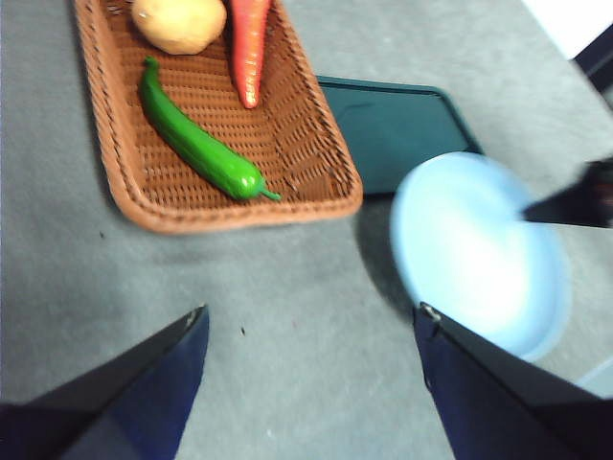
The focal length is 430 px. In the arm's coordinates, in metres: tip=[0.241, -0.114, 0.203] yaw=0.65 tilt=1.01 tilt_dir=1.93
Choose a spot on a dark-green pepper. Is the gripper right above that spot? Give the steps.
Dark-green pepper: at (196, 147)
Where the gripper would land: (186, 427)
Offset right in the picture ≈ -0.033 m (as if seen from straight overhead; perspective puts the point's pixel right of the landing spot)
Offset up in the picture ≈ 0.192 m
Picture right, in the arm's axes = (cos(yaw), sin(yaw)) = (cos(0.65), sin(0.65)) = (0.796, 0.605)
Picture up, in the arm's axes = (-sin(yaw), cos(yaw)) = (-0.605, 0.796)
Move = offset right × picture right + offset up × picture up = -0.033 × (0.796, 0.605) + 0.192 × (-0.605, 0.796) = (-0.142, 0.133) m
Goal = tip + move = (0.241, -0.114) + (-0.142, 0.133) = (0.099, 0.019) m
Distance to move = √((-0.142)² + 0.133²) = 0.195 m
Lined up (within 0.02 m)? 0.195 ≥ 0.02, so no
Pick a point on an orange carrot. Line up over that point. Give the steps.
Orange carrot: at (249, 47)
Where the gripper would land: (186, 427)
Offset right in the picture ≈ -0.004 m
Offset up in the picture ≈ 0.322 m
Picture right, in the arm's axes = (cos(yaw), sin(yaw)) = (cos(0.65), sin(0.65)) = (0.796, 0.605)
Picture up, in the arm's axes = (-sin(yaw), cos(yaw)) = (-0.605, 0.796)
Move = offset right × picture right + offset up × picture up = -0.004 × (0.796, 0.605) + 0.322 × (-0.605, 0.796) = (-0.198, 0.254) m
Goal = tip + move = (0.241, -0.114) + (-0.198, 0.254) = (0.043, 0.140) m
Distance to move = √((-0.198)² + 0.254²) = 0.322 m
Lined up to begin with (within 0.02 m)? 0.322 ≥ 0.02, so no
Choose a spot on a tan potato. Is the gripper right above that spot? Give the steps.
Tan potato: at (178, 23)
Where the gripper would land: (186, 427)
Offset right in the picture ≈ -0.068 m
Offset up in the picture ≈ 0.300 m
Picture right, in the arm's axes = (cos(yaw), sin(yaw)) = (cos(0.65), sin(0.65)) = (0.796, 0.605)
Picture up, in the arm's axes = (-sin(yaw), cos(yaw)) = (-0.605, 0.796)
Move = offset right × picture right + offset up × picture up = -0.068 × (0.796, 0.605) + 0.300 × (-0.605, 0.796) = (-0.236, 0.198) m
Goal = tip + move = (0.241, -0.114) + (-0.236, 0.198) = (0.005, 0.084) m
Distance to move = √((-0.236)² + 0.198²) = 0.308 m
Lined up (within 0.02 m)? 0.308 ≥ 0.02, so no
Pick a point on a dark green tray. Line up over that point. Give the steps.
Dark green tray: at (393, 130)
Where the gripper would land: (186, 427)
Offset right in the picture ≈ 0.190 m
Offset up in the picture ≈ 0.342 m
Picture right, in the arm's axes = (cos(yaw), sin(yaw)) = (cos(0.65), sin(0.65)) = (0.796, 0.605)
Picture up, in the arm's axes = (-sin(yaw), cos(yaw)) = (-0.605, 0.796)
Move = offset right × picture right + offset up × picture up = 0.190 × (0.796, 0.605) + 0.342 × (-0.605, 0.796) = (-0.056, 0.387) m
Goal = tip + move = (0.241, -0.114) + (-0.056, 0.387) = (0.185, 0.273) m
Distance to move = √((-0.056)² + 0.387²) = 0.391 m
Lined up to begin with (within 0.02 m)? 0.391 ≥ 0.02, so no
